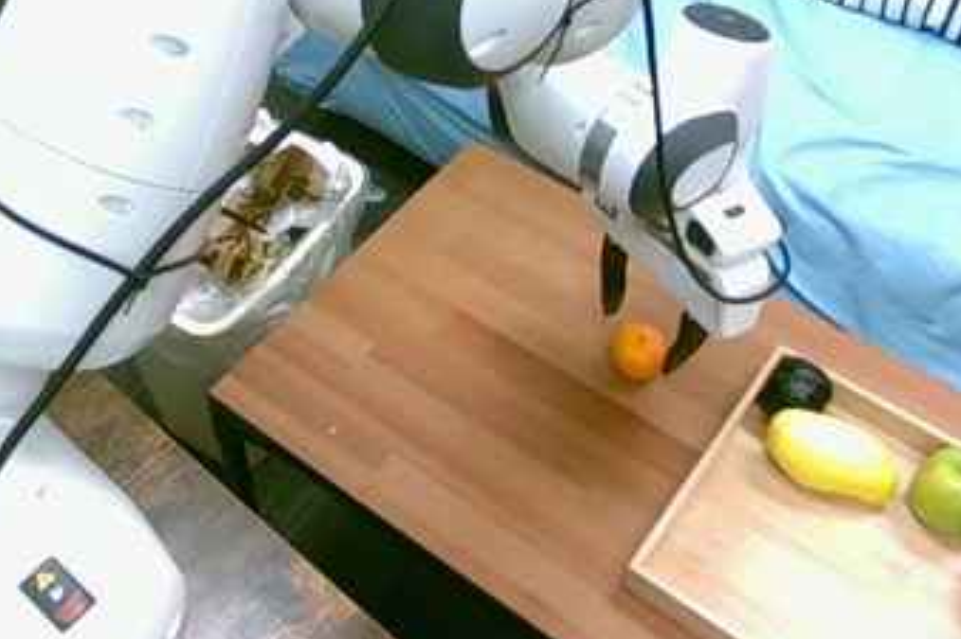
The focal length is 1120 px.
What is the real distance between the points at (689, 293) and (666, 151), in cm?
20.2
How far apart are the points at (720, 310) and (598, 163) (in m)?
0.189
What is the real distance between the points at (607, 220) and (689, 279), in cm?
11.3
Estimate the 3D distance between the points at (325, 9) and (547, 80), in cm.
38.5
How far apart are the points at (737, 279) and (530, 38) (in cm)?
49.2
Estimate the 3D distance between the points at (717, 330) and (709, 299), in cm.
2.6
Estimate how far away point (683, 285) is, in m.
0.942
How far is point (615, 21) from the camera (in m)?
0.613
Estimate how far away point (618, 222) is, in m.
1.006
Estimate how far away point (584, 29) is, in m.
0.608
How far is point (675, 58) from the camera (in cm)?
81.2
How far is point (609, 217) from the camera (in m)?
1.016
